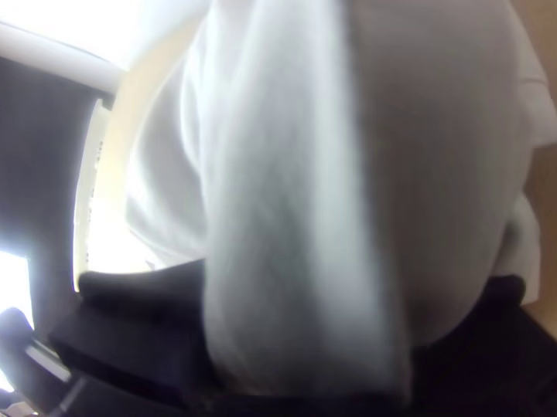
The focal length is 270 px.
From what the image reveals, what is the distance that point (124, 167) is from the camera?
375 mm

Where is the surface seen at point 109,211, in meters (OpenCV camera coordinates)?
(-0.313, 0.016, 0.420)

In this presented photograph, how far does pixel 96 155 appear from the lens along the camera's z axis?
566 mm

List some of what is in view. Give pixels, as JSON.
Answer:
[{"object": "t-shirt", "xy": [288, 193]}]

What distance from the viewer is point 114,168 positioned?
0.418 meters

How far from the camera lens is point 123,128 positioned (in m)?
0.418

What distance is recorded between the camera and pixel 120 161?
1.307 ft

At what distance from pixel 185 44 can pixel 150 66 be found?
0.448 ft

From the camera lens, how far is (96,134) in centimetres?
55.1

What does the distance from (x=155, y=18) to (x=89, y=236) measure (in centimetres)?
56.1

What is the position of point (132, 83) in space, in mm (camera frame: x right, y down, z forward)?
(-305, -243, 438)

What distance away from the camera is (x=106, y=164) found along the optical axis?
479 millimetres

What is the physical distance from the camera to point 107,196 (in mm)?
441
